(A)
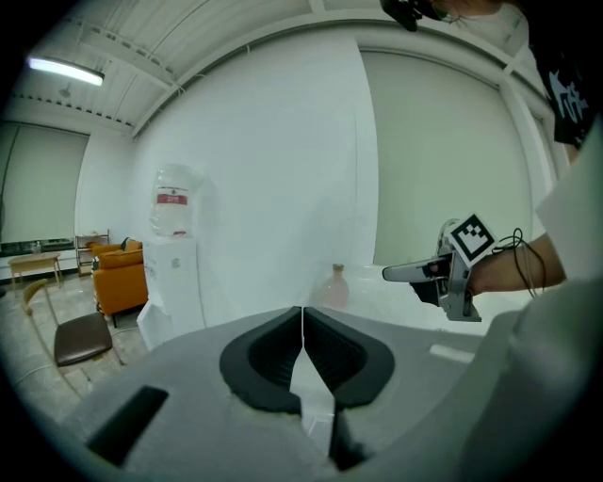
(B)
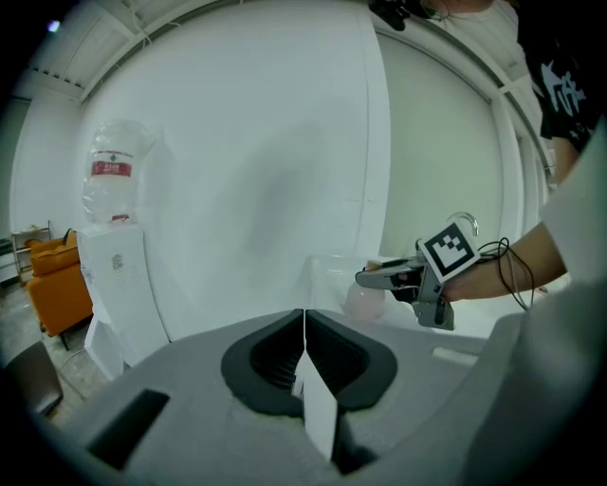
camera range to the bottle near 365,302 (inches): 10
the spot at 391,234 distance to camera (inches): 26
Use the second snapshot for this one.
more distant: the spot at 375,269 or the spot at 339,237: spot at 339,237
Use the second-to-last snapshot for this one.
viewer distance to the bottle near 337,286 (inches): 14
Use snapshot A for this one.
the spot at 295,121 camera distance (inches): 25
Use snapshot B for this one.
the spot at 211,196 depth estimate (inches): 18
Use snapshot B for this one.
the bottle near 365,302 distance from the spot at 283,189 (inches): 16
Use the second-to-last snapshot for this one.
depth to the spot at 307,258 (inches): 25
